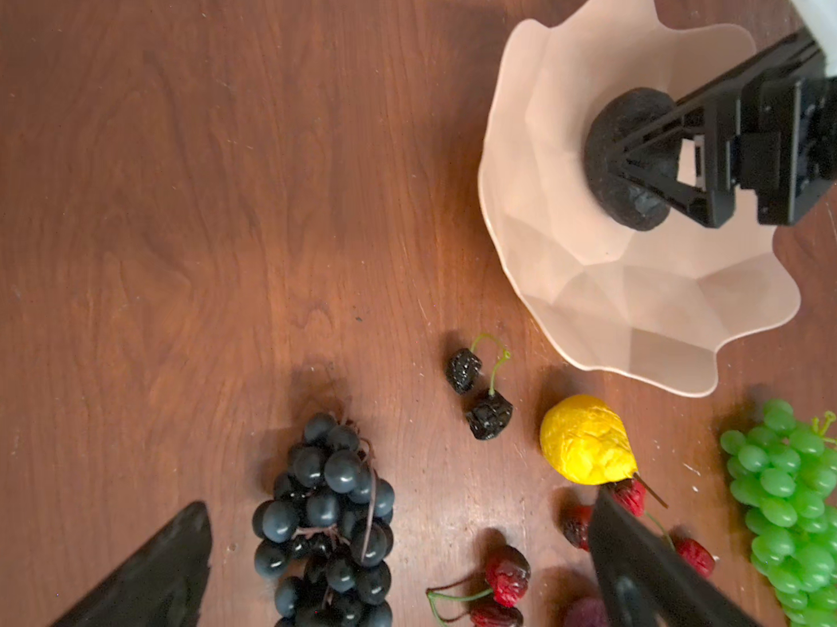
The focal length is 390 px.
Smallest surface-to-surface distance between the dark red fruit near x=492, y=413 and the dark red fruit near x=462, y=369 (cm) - 0.9 cm
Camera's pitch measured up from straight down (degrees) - 15°
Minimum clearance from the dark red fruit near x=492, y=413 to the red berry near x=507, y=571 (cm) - 7.3 cm
